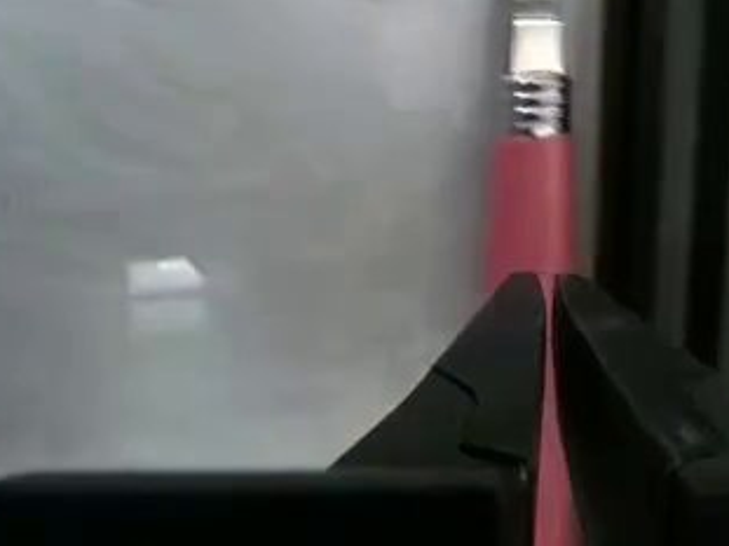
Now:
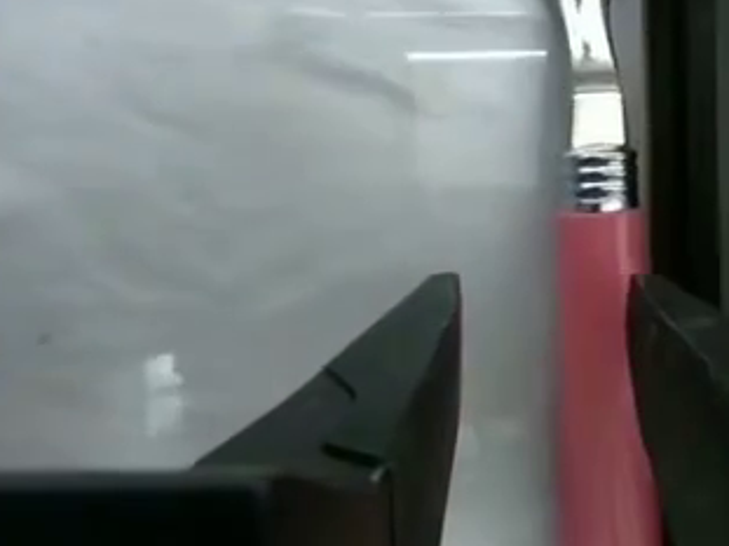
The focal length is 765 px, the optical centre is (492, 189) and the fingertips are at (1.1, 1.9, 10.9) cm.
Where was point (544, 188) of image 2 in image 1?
[486, 105]
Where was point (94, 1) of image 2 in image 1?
out of view
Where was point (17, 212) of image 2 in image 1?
out of view
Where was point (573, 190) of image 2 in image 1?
[509, 114]
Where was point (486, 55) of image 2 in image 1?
out of view
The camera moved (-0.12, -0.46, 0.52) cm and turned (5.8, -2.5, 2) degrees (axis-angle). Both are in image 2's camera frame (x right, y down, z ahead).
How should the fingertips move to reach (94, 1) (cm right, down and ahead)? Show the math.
Match in image 1: out of view, so can't triangulate
Estimated depth ≈ 9.8 cm
Right of the camera = (x - centre x) · depth / focal length = (94 - 492) · 9.8 / 765 = -5.1 cm
Down from the camera = (y - centre y) · depth / focal length = (1 - 189) · 9.8 / 765 = -2.4 cm
From the fingertips = (right, down, depth) - fingertips = (-5.1, -2.4, 9.8) - (1.1, 1.9, 10.9) = (-6.2, -4.3, -1.1) cm
Between the fingers? no
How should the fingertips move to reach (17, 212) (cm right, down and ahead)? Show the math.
Match in image 1: out of view, so can't triangulate
Estimated depth ≈ 9.7 cm
Right of the camera = (x - centre x) · depth / focal length = (17 - 492) · 9.7 / 765 = -6.0 cm
Down from the camera = (y - centre y) · depth / focal length = (212 - 189) · 9.7 / 765 = 0.3 cm
From the fingertips = (right, down, depth) - fingertips = (-6.0, 0.3, 9.7) - (1.1, 1.9, 10.9) = (-7.1, -1.6, -1.2) cm
Between the fingers? no
